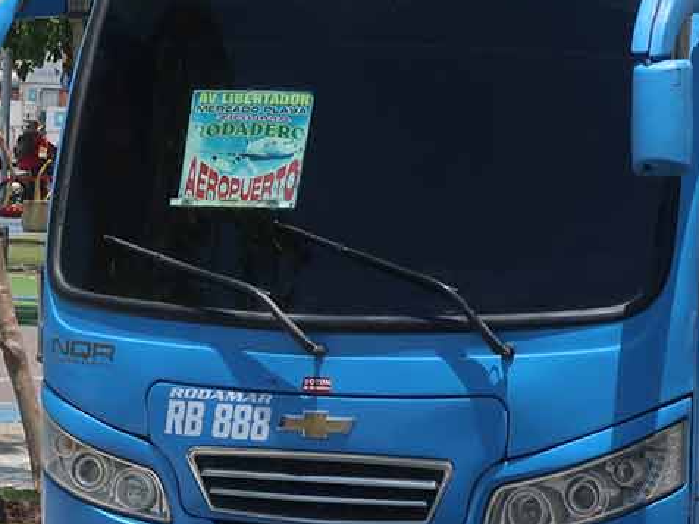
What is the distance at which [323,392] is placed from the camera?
349 inches

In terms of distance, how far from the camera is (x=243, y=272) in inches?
359

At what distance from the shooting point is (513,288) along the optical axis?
8816mm

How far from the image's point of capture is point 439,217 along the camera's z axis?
8926mm

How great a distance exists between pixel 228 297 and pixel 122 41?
107 centimetres

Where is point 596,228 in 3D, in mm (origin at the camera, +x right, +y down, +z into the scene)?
(781, -107, 8844)

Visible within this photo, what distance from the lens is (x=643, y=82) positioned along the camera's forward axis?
27.2 feet

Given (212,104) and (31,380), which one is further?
(31,380)

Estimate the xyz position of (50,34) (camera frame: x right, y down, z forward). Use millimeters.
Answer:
(-3514, -2677, 32914)

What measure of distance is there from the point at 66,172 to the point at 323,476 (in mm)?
1498

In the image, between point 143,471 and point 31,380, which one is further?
point 31,380

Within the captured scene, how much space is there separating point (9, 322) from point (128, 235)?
166 inches

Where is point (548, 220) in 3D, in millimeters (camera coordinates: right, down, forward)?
(630, -130, 8866)

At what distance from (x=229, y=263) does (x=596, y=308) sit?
4.06 feet

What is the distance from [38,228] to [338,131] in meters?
36.1

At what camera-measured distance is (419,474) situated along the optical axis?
28.8 ft

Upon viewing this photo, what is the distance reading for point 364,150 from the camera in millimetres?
9091

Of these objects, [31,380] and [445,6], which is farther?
[31,380]

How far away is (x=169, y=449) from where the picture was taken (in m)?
9.09

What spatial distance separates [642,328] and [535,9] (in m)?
1.12

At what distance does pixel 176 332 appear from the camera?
915 cm
